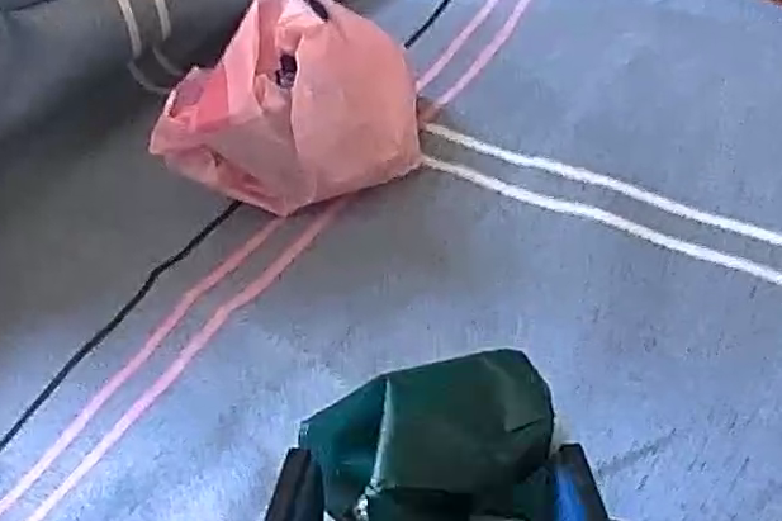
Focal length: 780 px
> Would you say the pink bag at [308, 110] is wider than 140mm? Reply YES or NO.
NO.
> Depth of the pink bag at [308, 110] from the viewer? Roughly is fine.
Roughly 0.21m from the viewpoint.
